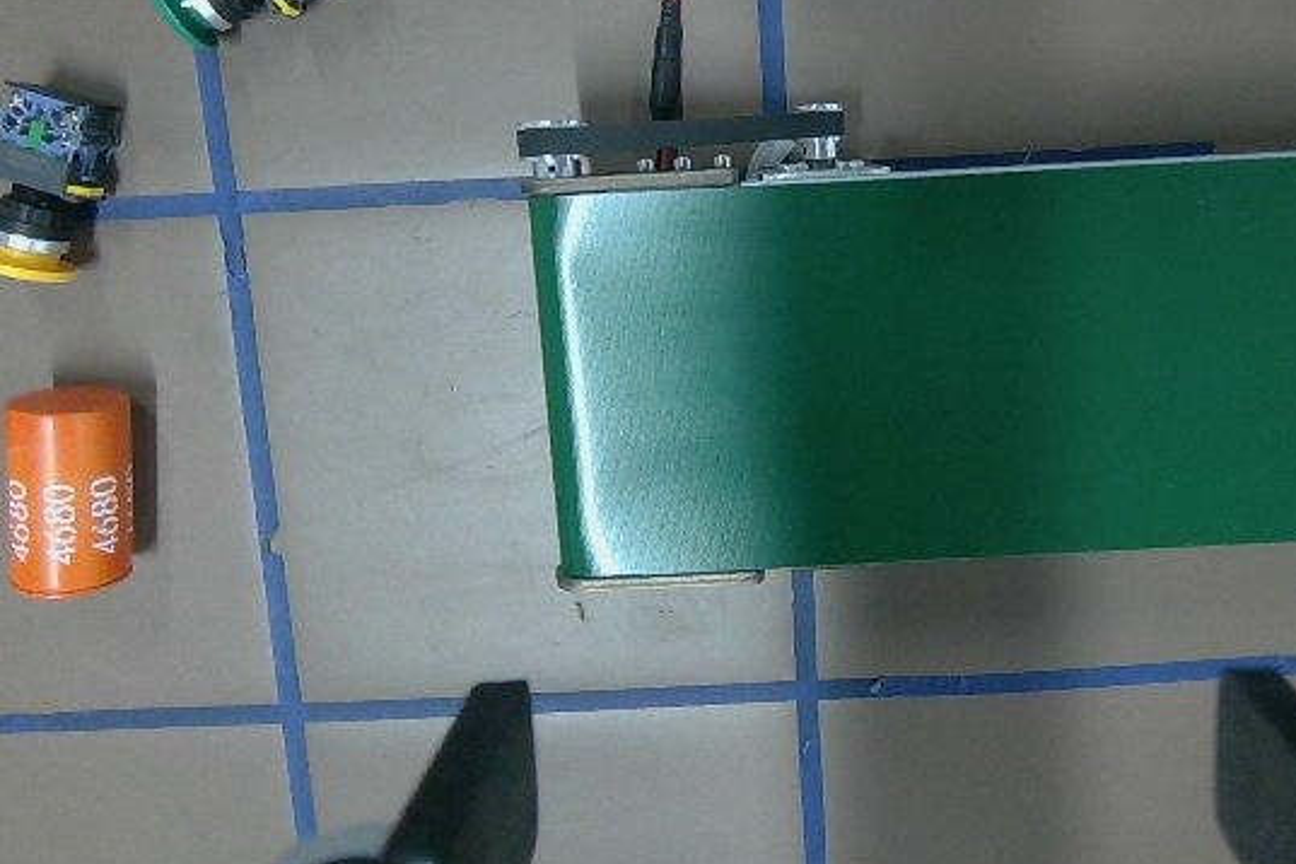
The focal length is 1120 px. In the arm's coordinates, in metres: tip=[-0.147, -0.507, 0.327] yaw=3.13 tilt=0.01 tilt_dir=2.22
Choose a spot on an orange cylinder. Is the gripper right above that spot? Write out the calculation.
Orange cylinder: at (66, 433)
Spot straight below the gripper: (812, 367)
Gap right in the picture ≈ -0.309 m
Gap up in the picture ≈ -0.027 m
Picture right, in the arm's axes = (cos(yaw), sin(yaw)) = (cos(3.13), sin(3.13)) = (-1.000, 0.012)
Picture up, in the arm's axes = (-sin(yaw), cos(yaw)) = (-0.012, -1.000)
Move = gap right × picture right + gap up × picture up = -0.309 × (-1.000, 0.012) + (-0.027) × (-0.012, -1.000) = (0.309, 0.023) m
Goal = tip + move = (-0.147, -0.507) + (0.309, 0.023) = (0.162, -0.484) m
Length of the move = √(0.309² + 0.023²) = 0.310 m
Lined up (within 0.02 m)? 0.310 ≥ 0.02, so no
